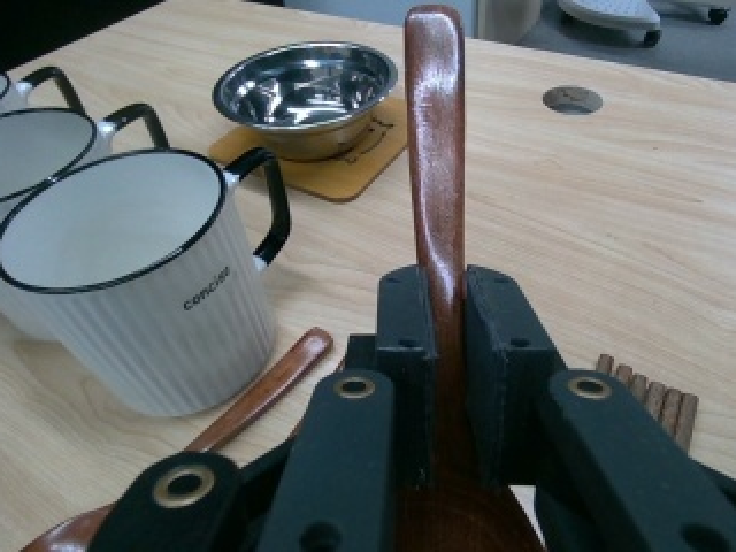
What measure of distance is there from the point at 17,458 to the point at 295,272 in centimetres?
16.2

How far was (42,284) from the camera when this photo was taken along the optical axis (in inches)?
8.11

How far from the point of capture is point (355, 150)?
0.383 metres

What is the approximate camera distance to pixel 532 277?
0.284m

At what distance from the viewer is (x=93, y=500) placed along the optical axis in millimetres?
223

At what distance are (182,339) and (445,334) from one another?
0.462ft

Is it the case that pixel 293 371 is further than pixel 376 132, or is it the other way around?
pixel 376 132

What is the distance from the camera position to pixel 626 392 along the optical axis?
69 mm

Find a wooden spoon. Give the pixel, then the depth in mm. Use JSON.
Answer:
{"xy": [435, 139], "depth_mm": 107}

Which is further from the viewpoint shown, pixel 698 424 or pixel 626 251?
pixel 626 251

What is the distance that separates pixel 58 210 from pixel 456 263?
0.198 meters

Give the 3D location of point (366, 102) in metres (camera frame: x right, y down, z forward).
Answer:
(0.000, -0.118, 0.339)

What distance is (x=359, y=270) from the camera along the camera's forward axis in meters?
0.302

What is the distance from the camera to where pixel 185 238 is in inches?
9.95

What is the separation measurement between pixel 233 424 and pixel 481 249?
0.172 meters

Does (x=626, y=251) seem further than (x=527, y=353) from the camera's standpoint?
Yes

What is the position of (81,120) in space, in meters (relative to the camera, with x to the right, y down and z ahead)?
(-0.145, -0.079, 0.262)

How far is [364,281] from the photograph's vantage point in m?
0.295

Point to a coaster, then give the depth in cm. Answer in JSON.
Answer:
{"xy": [357, 155], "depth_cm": 37.8}
